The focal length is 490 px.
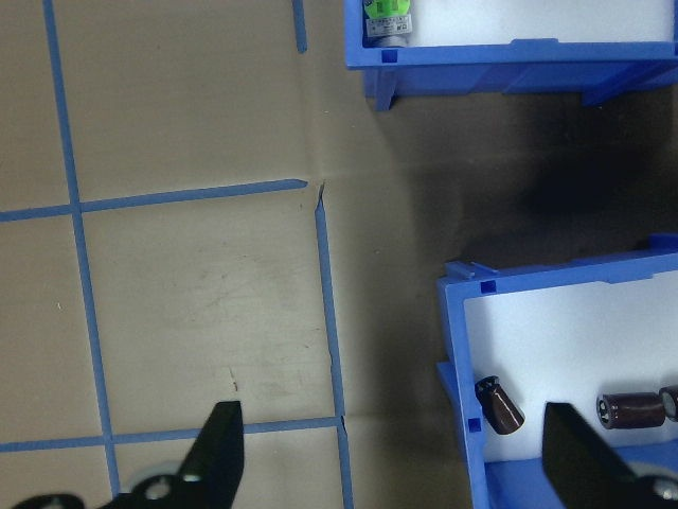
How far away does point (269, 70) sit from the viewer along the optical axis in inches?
18.41

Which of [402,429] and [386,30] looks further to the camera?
[402,429]

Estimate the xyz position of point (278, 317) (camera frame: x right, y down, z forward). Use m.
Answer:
(-0.065, 0.062, 0.484)

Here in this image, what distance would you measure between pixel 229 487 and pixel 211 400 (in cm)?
38.9

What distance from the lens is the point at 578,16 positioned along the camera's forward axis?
445 mm

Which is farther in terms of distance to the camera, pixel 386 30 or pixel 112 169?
pixel 112 169

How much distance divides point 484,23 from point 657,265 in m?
0.26

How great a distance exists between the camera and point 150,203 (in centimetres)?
48.3

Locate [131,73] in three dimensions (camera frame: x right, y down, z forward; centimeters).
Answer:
(-20.5, -17.6, 47.5)

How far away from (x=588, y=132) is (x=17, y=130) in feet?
1.81

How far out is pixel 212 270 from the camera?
1.590ft

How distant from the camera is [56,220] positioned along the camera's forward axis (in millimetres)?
490

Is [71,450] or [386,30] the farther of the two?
[71,450]

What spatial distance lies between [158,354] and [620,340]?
44.1 centimetres

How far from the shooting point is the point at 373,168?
46.9cm

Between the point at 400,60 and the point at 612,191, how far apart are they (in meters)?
0.27

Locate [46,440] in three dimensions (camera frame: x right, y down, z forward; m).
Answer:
(-0.308, 0.192, 0.507)

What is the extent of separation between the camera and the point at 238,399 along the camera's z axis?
1.614 ft

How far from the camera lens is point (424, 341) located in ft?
1.57

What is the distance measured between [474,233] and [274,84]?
238 millimetres

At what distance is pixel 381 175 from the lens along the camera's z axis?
469mm
